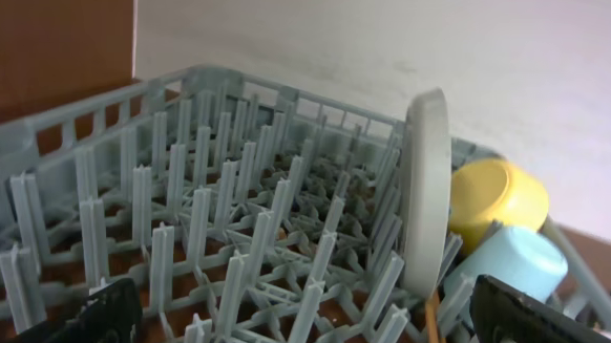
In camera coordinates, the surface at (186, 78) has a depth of 511mm.
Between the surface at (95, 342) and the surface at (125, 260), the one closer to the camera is the surface at (95, 342).
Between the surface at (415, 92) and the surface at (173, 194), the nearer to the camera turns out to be the surface at (173, 194).
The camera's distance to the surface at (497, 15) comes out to 493mm.
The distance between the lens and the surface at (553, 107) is 518mm.
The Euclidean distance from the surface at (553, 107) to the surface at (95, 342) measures 633mm.
